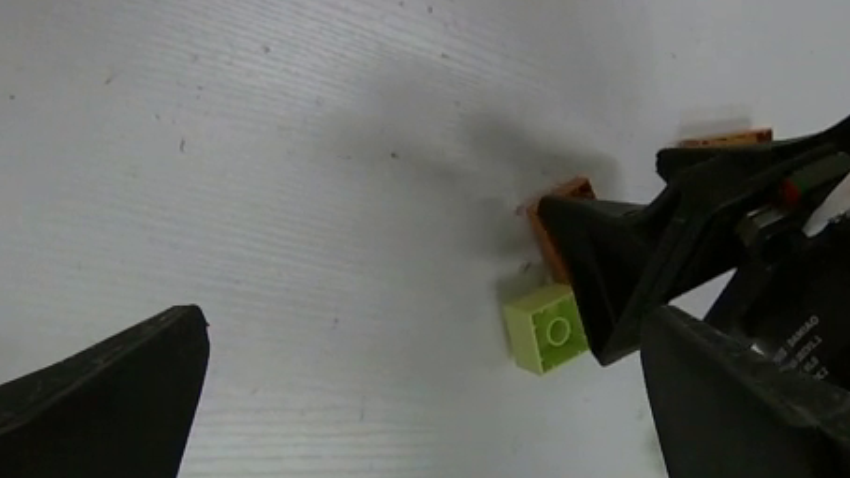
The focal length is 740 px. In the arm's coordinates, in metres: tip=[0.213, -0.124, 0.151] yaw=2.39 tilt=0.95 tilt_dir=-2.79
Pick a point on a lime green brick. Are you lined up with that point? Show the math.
Lime green brick: pixel (547, 338)
Going straight down, the gripper lands at: (225, 260)
Offset right in the image ≈ 0.139 m
Offset up in the image ≈ -0.041 m
Image right, in the arm's axes = (cos(yaw), sin(yaw)) = (cos(2.39), sin(2.39)) = (-0.731, 0.683)
Image up, in the arm's axes = (-sin(yaw), cos(yaw)) = (-0.683, -0.731)
Move = offset right · image right + offset up · image up = 0.139 · (-0.731, 0.683) + (-0.041) · (-0.683, -0.731) = (-0.074, 0.125) m
Goal = tip + move = (0.213, -0.124) + (-0.074, 0.125) = (0.139, 0.001) m
Length of the move = √((-0.074)² + 0.125²) = 0.145 m
Lined up (within 0.02 m)? 0.145 ≥ 0.02, so no
